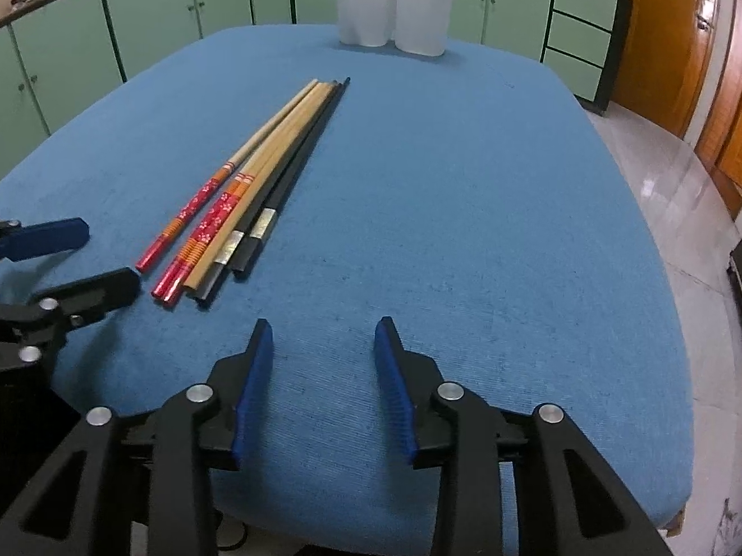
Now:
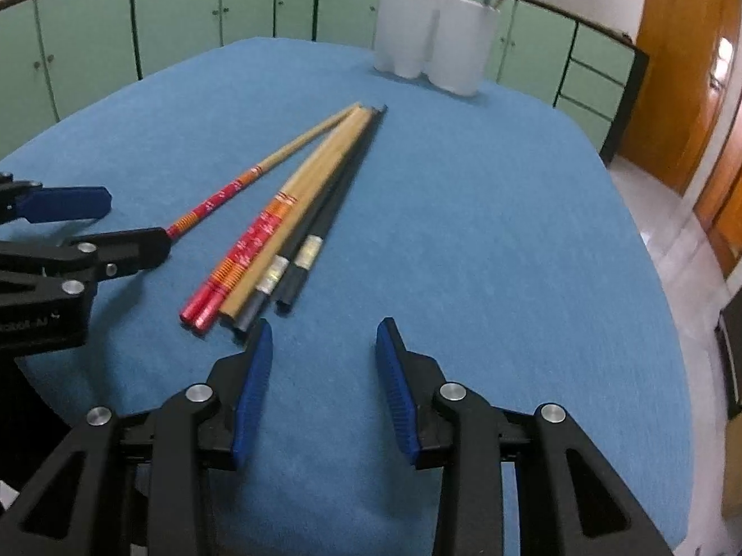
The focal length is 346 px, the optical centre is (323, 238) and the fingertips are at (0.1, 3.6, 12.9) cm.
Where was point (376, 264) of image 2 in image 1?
[345, 236]
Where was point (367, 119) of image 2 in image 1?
[328, 92]
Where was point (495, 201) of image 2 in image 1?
[469, 163]
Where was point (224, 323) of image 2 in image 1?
[189, 295]
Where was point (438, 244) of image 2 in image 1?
[410, 211]
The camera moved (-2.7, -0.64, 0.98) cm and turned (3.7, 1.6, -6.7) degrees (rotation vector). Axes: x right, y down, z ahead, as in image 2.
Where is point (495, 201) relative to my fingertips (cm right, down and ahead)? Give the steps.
Match in image 1: (469, 163)
Lens distortion: too large to triangulate
Estimated depth: about 20.8 cm
Right of the camera: about 11.4 cm
Down from the camera: about -2.5 cm
Offset = (right, down, depth) - fingertips = (11.4, -2.5, 20.8) - (0.1, 3.6, 12.9) = (11.3, -6.1, 7.9) cm
Would closing now pinch that exact spot? no
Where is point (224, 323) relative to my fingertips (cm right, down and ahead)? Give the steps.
Match in image 1: (189, 295)
Lens distortion: too large to triangulate
Estimated depth: about 13.1 cm
Right of the camera: about -3.9 cm
Down from the camera: about 3.4 cm
Offset = (right, down, depth) - fingertips = (-3.9, 3.4, 13.1) - (0.1, 3.6, 12.9) = (-4.0, -0.2, 0.2) cm
Would closing now pinch that exact spot? maybe
